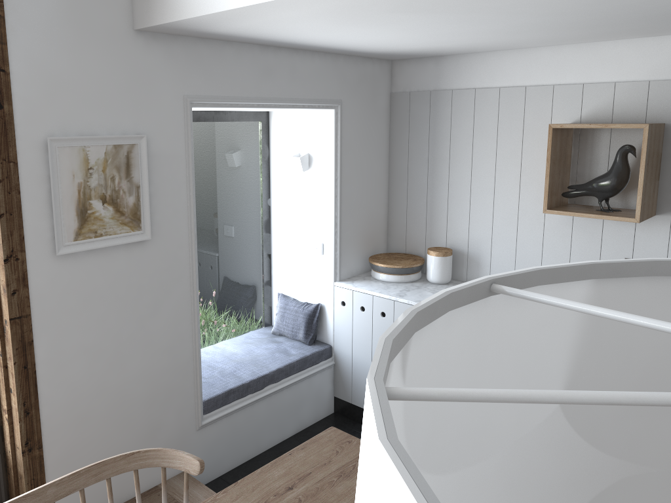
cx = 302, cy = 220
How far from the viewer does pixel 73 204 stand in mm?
2357

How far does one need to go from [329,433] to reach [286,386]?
157cm

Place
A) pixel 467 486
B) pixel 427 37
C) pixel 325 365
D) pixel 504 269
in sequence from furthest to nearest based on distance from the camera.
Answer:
pixel 325 365 > pixel 504 269 > pixel 427 37 > pixel 467 486

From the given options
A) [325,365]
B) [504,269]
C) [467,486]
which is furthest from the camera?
[325,365]

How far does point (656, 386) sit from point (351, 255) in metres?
3.38

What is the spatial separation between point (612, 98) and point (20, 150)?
2778 millimetres

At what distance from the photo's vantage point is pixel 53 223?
7.63 feet

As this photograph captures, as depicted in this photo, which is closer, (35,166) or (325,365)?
(35,166)

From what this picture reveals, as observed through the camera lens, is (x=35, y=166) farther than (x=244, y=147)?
No

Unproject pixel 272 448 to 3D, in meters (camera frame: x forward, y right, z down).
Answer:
(3.41, -0.17, 1.34)

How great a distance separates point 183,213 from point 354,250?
4.50 ft

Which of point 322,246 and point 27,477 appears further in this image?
point 322,246

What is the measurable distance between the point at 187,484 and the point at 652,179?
246 cm

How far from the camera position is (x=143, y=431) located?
276 centimetres

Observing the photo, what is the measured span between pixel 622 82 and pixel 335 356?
88.9 inches

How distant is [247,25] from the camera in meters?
2.39

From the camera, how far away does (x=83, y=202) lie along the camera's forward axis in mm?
2385

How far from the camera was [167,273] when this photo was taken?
2.75 m

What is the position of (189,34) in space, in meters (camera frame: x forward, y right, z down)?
(2.62, -0.51, -0.84)

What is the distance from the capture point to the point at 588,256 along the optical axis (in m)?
3.13

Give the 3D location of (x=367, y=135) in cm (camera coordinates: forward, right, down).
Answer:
(375, 42, -55)

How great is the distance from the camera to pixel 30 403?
2.34 m

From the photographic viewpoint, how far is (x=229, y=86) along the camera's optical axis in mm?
2887
